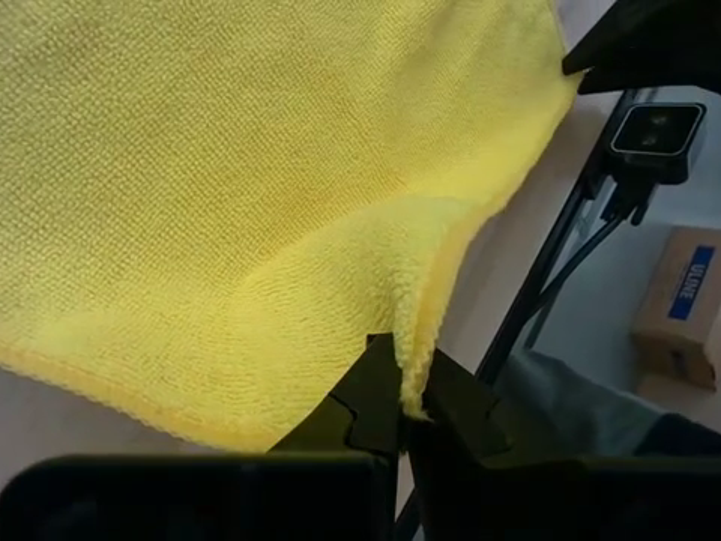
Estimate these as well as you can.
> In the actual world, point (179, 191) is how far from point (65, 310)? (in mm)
47mm
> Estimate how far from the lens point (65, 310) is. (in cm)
13.2cm
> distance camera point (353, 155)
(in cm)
19.4cm
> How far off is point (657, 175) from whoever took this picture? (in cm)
30.7cm
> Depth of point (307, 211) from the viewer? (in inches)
7.2in
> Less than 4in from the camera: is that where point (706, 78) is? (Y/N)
N
